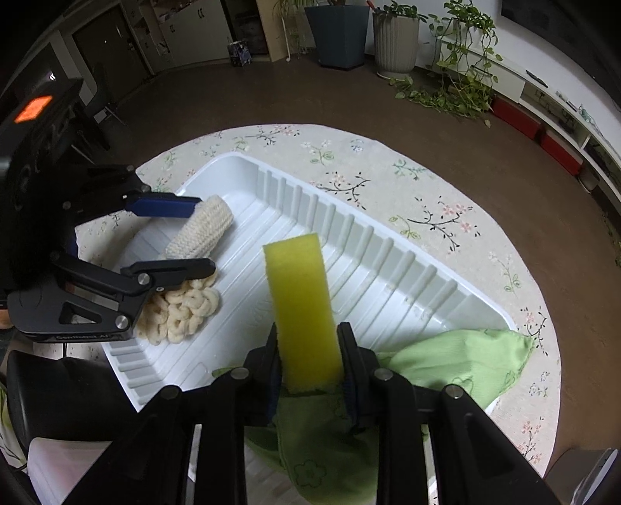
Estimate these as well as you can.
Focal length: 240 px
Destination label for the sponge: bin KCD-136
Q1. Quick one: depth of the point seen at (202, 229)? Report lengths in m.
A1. 0.148 meters

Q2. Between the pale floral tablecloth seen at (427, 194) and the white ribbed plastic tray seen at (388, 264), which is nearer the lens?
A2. The white ribbed plastic tray

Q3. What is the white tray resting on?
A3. The white tray is on a round table with a floral cover.

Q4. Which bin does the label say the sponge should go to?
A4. The label says the sponge should go to bin KCD-136.

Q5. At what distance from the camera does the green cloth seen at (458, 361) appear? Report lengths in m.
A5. 0.091 meters

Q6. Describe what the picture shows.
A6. Black robot grippers work over a white ribbed tray on a table, with a yellow sponge between one gripper's jaws, a beige textile item by another and a green cloth in the tray, while potted plants stand in the background.

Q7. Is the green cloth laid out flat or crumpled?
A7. Crumpled.

